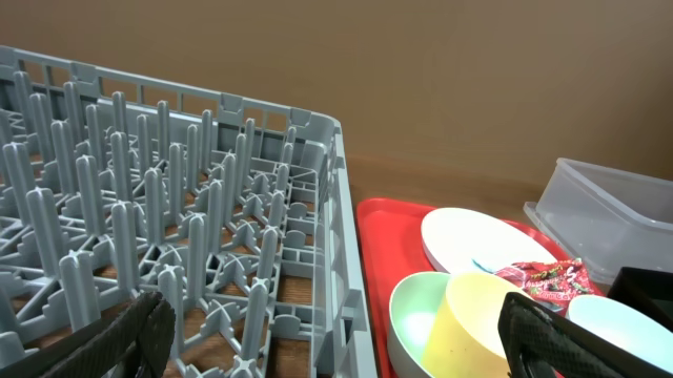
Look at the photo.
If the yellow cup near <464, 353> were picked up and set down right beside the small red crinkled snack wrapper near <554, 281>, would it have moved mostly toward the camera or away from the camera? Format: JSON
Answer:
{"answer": "away from the camera"}
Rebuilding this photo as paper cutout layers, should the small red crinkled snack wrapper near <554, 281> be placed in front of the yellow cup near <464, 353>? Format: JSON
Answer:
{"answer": "no"}
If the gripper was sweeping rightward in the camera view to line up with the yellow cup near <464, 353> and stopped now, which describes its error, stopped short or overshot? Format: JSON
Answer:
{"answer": "stopped short"}
